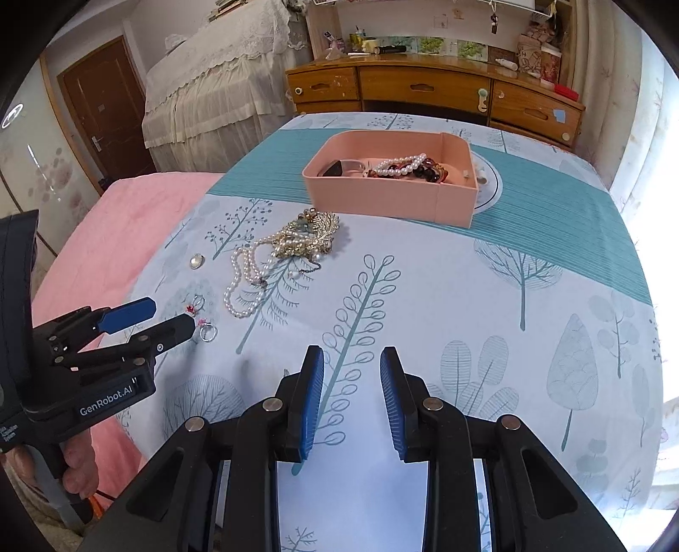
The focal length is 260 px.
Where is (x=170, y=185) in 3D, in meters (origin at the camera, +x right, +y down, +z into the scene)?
(-0.654, -0.375, 0.717)

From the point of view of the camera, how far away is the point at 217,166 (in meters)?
1.351

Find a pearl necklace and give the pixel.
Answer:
(244, 276)

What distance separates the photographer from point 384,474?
0.139 m

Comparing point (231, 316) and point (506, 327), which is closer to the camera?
point (506, 327)

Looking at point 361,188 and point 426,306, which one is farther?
point 361,188

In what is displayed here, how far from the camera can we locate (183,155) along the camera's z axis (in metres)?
1.361

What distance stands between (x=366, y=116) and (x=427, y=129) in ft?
0.478

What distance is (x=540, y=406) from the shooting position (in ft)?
0.469

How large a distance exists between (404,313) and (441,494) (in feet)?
0.540

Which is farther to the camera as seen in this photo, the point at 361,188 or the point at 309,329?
the point at 361,188

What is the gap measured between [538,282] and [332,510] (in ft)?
0.822

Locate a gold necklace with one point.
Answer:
[308, 236]

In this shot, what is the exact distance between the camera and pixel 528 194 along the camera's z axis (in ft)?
0.895

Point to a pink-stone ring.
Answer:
(208,332)

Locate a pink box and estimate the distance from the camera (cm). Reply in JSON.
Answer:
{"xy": [382, 204], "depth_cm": 25.7}

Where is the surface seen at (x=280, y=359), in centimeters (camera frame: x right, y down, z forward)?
(-5.7, 5.3, 19.6)

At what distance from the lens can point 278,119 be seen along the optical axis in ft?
3.408

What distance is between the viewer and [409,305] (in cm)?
20.8

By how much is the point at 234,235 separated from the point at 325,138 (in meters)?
0.255

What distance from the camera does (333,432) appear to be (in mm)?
160
